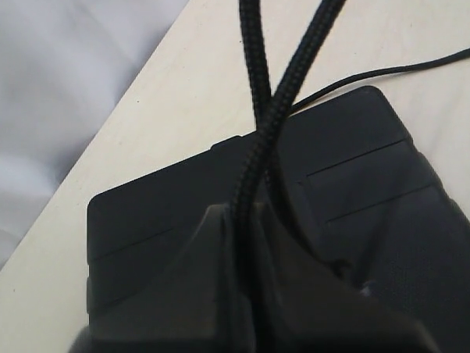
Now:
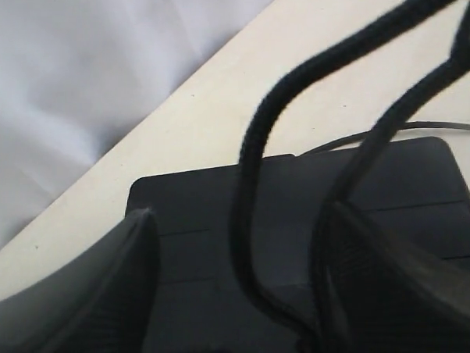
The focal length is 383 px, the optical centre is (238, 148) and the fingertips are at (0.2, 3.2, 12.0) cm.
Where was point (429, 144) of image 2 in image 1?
[362, 95]
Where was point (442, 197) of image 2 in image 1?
[382, 142]
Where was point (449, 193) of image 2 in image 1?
[387, 136]
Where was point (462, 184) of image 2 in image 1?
[399, 125]
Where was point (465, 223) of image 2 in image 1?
[407, 161]
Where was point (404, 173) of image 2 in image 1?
[343, 128]
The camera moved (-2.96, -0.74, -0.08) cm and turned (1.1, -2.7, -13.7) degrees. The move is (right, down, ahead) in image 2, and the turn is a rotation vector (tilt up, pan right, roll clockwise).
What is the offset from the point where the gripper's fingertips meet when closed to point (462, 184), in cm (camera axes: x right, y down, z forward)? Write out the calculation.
Match in image 1: (399, 125)
Lens distortion: small
Corrected for the turn = (399, 125) rotated by (-1.1, 2.7, 13.7) degrees = (421, 174)
Disparity in x = 421 − 462 = -41 px
Pixels from centre = 421 − 238 = 183 px
Depth = (focal length × move right − pixels from centre × move ahead) ÷ disparity = (383 × (-2.96) − 183 × (-0.08)) ÷ (-41) = (-1133.68 − (-14.64)) ÷ (-41) = -1119.04 ÷ (-41) = 27.3 cm
Right of the camera ≈ 15.8 cm
Down from the camera ≈ 2.6 cm
From the fingertips = (right, down, depth) − fingertips = (15.8, 2.6, 27.3) − (0.2, 3.2, 12.0) = (15.6, -0.6, 15.3) cm
Between the fingers? no
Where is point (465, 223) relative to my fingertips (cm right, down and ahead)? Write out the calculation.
Match in image 1: (407, 161)
Lens distortion: small
Corrected for the turn = (407, 161) rotated by (-1.1, 2.7, 13.7) degrees = (420, 211)
Disparity in x = 420 − 465 = -45 px
Pixels from centre = 420 − 238 = 182 px
Depth = (focal length × move right − pixels from centre × move ahead) ÷ disparity = (383 × (-2.96) − 182 × (-0.08)) ÷ (-45) = (-1133.68 − (-14.56)) ÷ (-45) = -1119.12 ÷ (-45) = 24.9 cm
Right of the camera ≈ 14.6 cm
Down from the camera ≈ 4.8 cm
From the fingertips = (right, down, depth) − fingertips = (14.6, 4.8, 24.9) − (0.2, 3.2, 12.0) = (14.4, 1.6, 12.9) cm
Between the fingers? no
